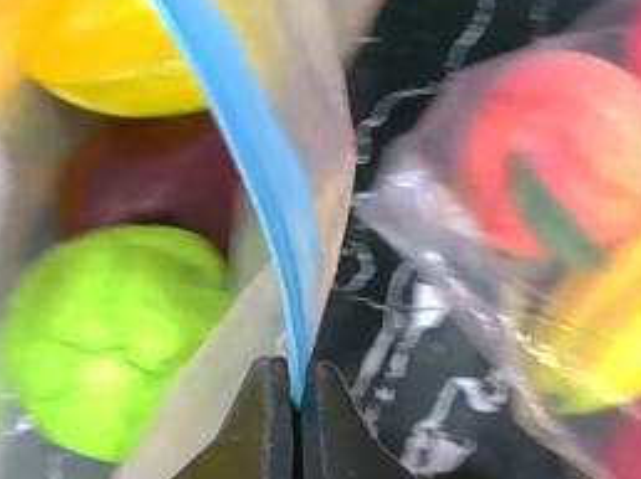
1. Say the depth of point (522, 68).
Depth: 33.3 cm.
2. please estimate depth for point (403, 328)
Maybe 40.2 cm.
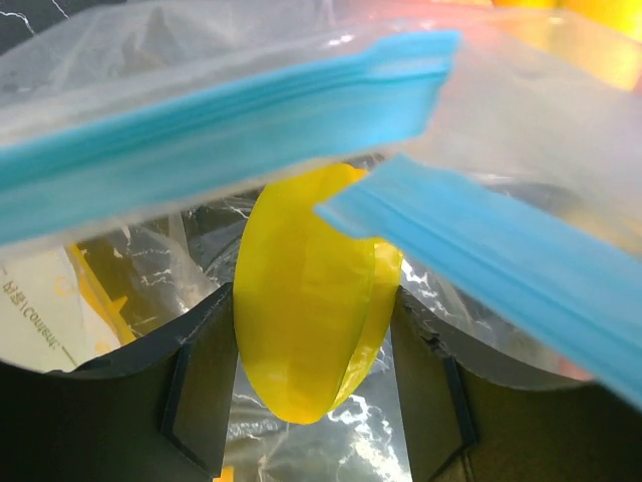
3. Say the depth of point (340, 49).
Depth: 19.1 cm.
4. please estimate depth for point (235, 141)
Maybe 18.3 cm.
